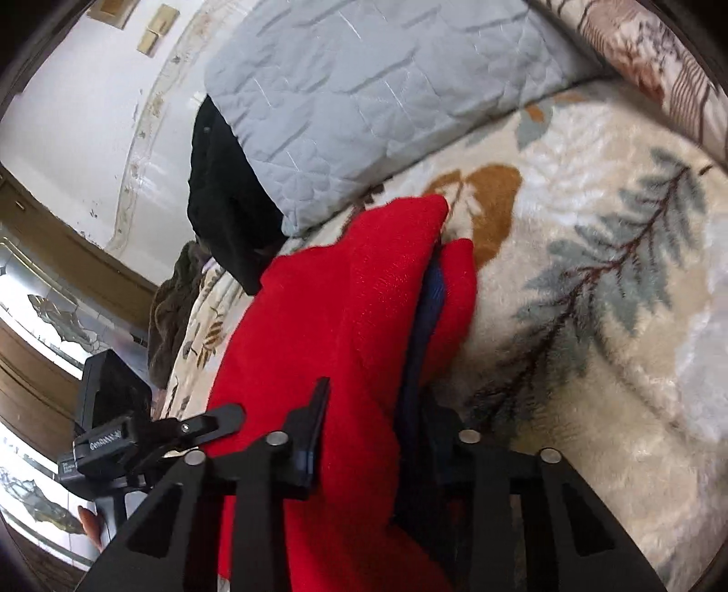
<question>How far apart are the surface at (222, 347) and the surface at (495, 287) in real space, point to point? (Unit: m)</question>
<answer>The estimated distance from the surface at (495, 287) to the surface at (222, 347) is 0.435 m.</answer>
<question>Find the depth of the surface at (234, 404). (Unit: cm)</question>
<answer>Along the camera's viewing axis, the surface at (234, 404) is 15.0 cm out.</answer>
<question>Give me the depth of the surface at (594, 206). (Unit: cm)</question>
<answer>From the viewpoint of this photo, the surface at (594, 206) is 10.9 cm away.</answer>
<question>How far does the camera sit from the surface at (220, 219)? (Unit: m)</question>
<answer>Looking through the camera, the surface at (220, 219) is about 0.358 m away.</answer>
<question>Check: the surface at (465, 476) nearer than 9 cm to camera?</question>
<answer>yes</answer>
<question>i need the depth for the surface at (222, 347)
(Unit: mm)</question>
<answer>Relative to the camera, the surface at (222, 347) sits at a depth of 428 mm.</answer>
